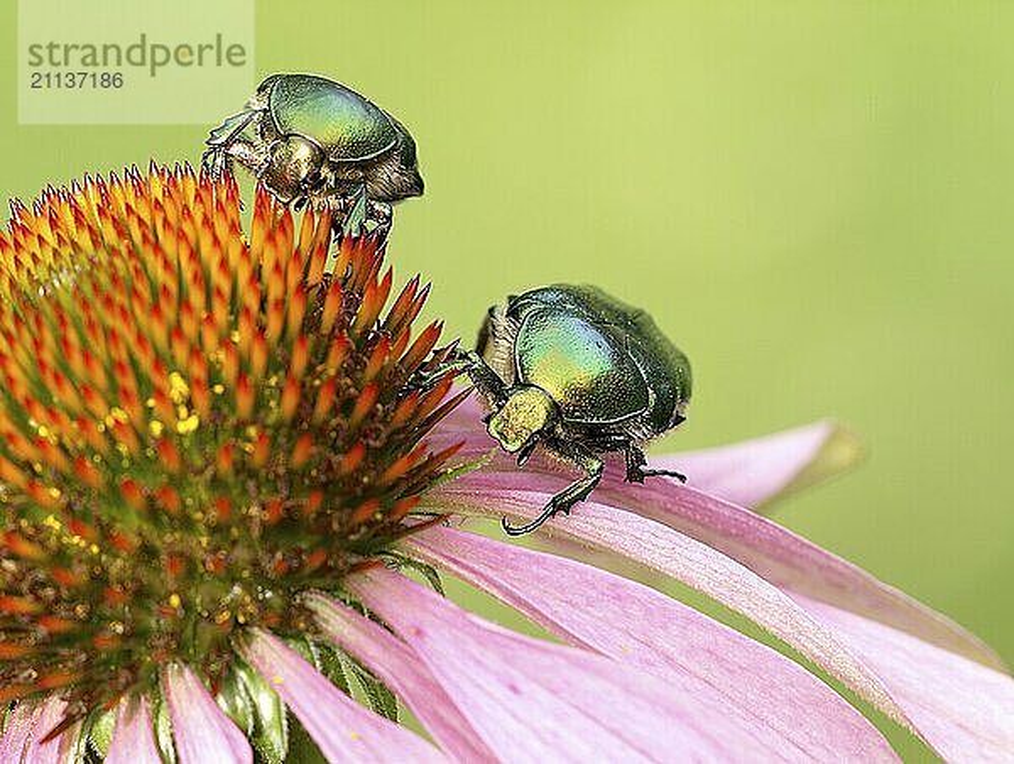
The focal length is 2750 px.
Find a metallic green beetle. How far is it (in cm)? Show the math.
Position in the image: (577, 384)
Edge pixels: (484, 323), (685, 477)
Apparent size = √((685 - 484)² + (477 - 323)²) = 253 px
Real size ≈ 1.4 cm
Depth = focal length · real size / apparent size = 2750 · 1.4 / 253 = 15.2 cm
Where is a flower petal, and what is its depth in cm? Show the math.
Position in the image: (739, 545)
Edge pixels: (430, 494), (1003, 666)
Apparent size = √((1003 - 430)² + (666 - 494)²) = 598 px
Real size ≈ 3.6 cm
Depth = focal length · real size / apparent size = 2750 · 3.6 / 598 = 16.6 cm
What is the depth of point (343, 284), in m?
0.159
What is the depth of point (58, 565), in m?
0.147
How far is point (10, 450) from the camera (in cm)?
15.0
